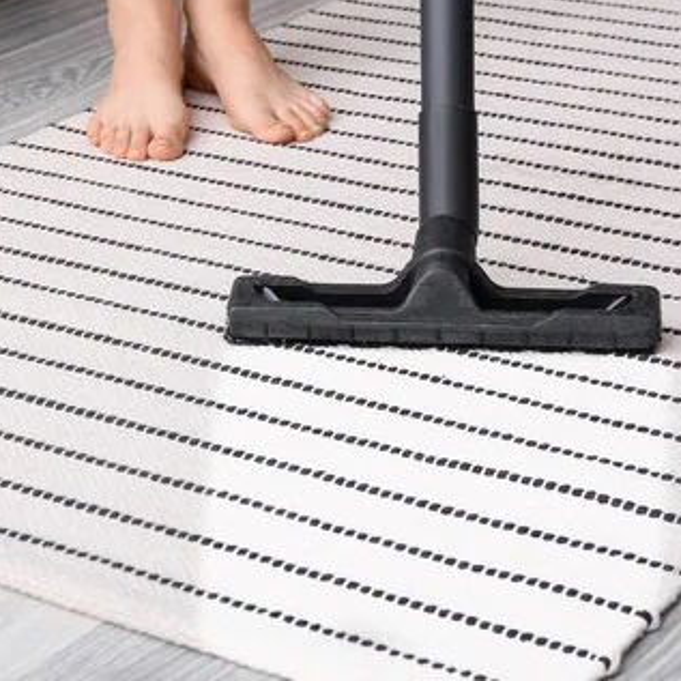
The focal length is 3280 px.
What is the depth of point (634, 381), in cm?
208.2
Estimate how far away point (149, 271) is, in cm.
227.2
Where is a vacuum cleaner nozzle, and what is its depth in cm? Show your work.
Pixel: (445, 308)
Edges: (230, 303), (656, 312)
Apparent span = sqrt((656 - 230)^2 + (312 - 303)^2) = 426 px
True span ≈ 27.5 cm
Distance = focal length * true span / apparent span = 3280 * 27.5 / 426 = 211.7 cm
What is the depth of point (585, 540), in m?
1.908
